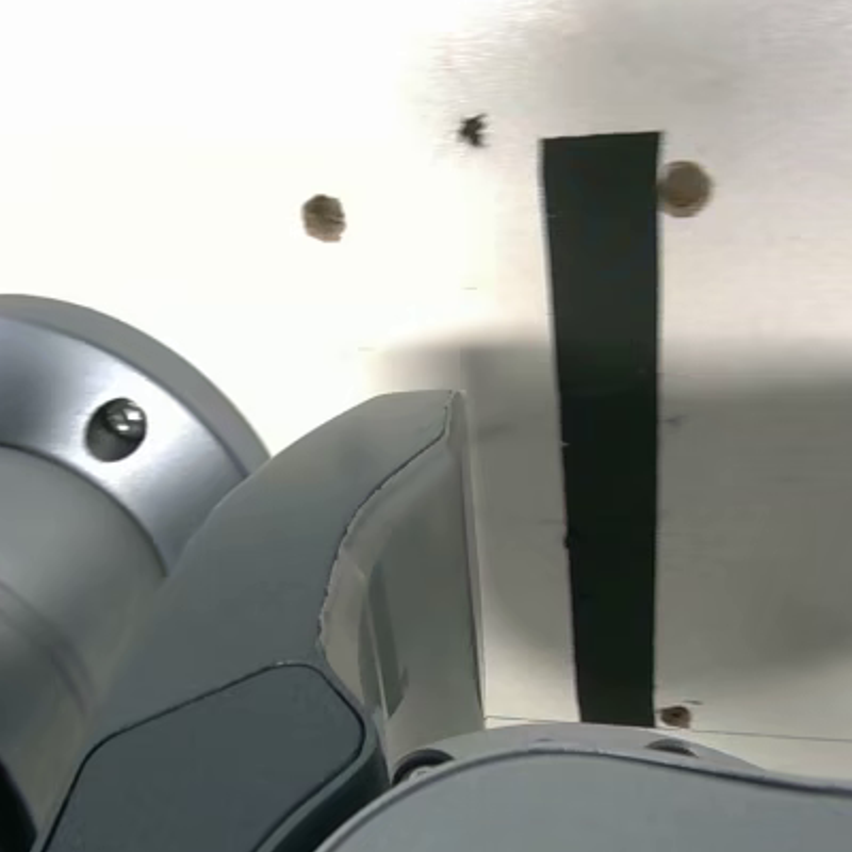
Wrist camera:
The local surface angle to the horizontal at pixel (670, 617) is 0 degrees.
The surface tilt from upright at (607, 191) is 89 degrees.
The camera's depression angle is 56 degrees.
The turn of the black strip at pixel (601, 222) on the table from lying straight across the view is 81 degrees.
